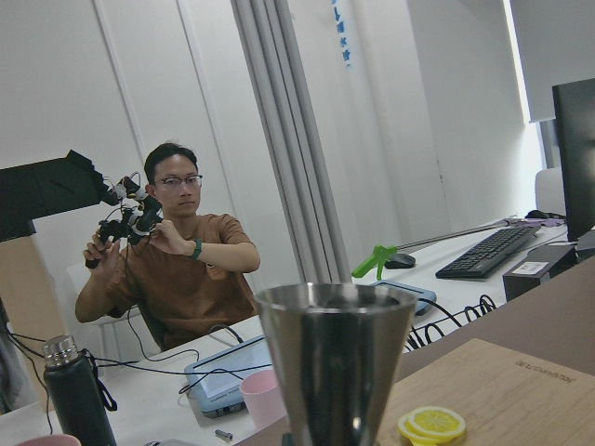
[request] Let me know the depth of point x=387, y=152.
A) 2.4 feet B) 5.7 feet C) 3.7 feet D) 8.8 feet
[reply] D
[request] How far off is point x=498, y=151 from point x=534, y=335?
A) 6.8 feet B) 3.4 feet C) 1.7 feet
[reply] A
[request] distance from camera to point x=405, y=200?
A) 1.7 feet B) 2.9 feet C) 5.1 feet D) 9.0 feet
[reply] D
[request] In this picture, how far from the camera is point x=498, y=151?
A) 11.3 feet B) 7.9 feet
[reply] B
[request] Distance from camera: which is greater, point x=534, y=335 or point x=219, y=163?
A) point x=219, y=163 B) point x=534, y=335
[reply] A
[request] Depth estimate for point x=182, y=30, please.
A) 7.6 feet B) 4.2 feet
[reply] A
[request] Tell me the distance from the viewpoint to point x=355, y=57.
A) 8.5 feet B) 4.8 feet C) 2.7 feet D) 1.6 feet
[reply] A
